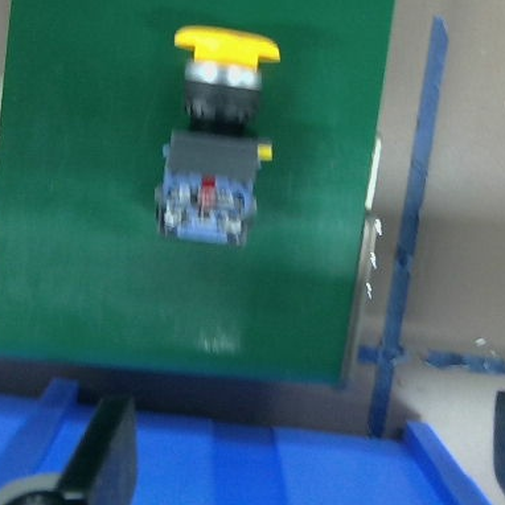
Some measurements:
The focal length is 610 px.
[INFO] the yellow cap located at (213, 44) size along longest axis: 1.6 inches
